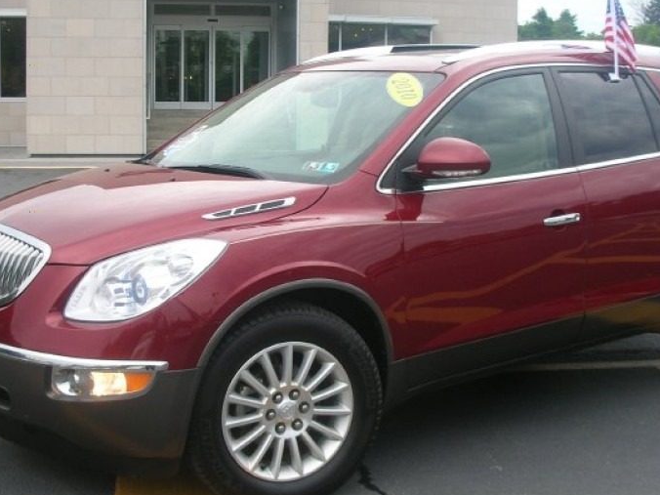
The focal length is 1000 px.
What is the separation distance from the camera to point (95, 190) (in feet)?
13.7

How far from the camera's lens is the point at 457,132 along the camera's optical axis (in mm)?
4473

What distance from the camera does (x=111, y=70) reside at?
23.6 m

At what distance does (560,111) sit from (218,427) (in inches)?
94.2

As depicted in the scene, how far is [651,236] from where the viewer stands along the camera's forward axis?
5.09m

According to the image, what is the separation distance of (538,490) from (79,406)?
6.33 feet

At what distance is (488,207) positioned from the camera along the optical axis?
174 inches

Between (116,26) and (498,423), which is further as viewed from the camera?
(116,26)

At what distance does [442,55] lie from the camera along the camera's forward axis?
192 inches

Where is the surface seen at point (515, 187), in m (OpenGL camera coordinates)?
(0.85, 0.27, -4.56)

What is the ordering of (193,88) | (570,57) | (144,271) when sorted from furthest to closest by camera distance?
(193,88)
(570,57)
(144,271)

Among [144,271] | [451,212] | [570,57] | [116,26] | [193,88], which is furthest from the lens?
[193,88]

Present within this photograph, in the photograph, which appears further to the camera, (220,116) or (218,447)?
(220,116)

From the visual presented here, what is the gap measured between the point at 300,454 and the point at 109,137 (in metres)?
20.9

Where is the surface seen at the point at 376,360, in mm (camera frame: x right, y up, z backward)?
(193, -470, -4145)

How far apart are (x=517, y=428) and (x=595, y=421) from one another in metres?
0.44

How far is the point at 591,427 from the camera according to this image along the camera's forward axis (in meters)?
4.97

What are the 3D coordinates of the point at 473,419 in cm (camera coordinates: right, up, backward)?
(73, -87, -506)

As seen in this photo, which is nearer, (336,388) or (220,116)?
(336,388)

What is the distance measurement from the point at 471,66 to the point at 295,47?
20.6 m

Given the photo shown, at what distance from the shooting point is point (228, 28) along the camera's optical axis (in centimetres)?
2893

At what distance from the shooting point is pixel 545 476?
4297mm

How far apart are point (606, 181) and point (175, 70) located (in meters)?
25.2
